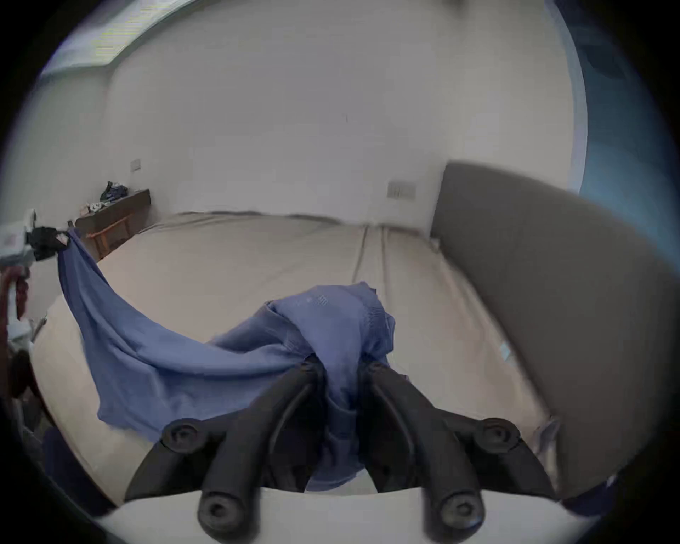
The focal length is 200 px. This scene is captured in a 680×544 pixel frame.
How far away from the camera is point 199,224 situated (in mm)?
1056

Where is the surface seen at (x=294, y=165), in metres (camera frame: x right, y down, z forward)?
(-0.272, -0.649, 1.088)

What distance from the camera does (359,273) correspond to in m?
0.769

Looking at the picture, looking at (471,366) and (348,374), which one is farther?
(471,366)

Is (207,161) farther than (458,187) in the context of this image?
Yes

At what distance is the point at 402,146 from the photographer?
1.000m

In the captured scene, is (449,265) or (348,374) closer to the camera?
(348,374)

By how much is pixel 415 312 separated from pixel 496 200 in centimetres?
54.4

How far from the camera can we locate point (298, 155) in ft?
3.464

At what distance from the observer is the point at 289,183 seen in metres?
1.153

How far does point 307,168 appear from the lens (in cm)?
109.9

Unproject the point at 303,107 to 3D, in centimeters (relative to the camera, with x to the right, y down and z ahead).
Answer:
(-20.8, -95.0, 89.3)

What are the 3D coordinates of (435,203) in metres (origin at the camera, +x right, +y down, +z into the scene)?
(0.623, -0.453, 1.170)

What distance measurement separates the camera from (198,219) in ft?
3.675

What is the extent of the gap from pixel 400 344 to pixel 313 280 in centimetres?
35.8

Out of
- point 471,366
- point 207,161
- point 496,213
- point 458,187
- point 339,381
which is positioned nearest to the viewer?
point 339,381

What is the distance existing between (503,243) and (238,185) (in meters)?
1.466

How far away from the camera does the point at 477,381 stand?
0.393 metres

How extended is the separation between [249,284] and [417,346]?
553mm

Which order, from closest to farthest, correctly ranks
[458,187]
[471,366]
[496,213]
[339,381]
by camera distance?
[339,381] → [471,366] → [496,213] → [458,187]

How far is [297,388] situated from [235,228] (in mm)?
1157

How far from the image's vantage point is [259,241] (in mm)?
922

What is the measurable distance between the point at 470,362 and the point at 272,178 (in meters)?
1.335
